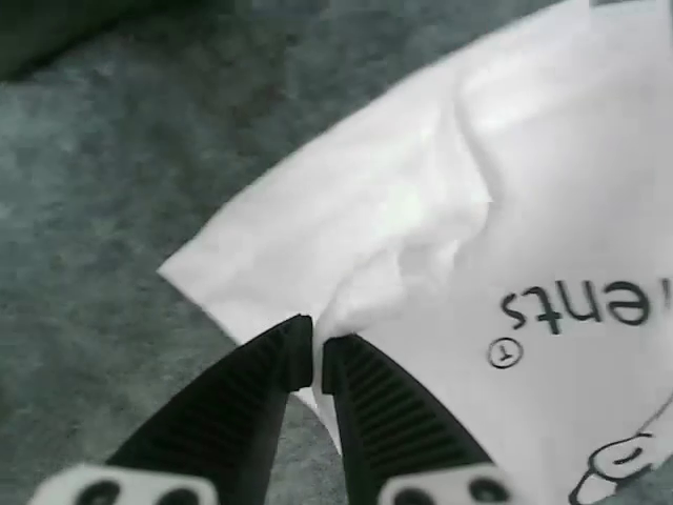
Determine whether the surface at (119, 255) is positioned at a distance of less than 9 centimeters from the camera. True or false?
False

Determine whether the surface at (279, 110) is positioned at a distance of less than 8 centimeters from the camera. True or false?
False

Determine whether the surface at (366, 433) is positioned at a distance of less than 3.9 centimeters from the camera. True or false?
False

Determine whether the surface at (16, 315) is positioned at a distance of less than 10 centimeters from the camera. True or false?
False

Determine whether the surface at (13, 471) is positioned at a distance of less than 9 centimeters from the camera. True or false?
False

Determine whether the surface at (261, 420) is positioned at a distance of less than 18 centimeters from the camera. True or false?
True

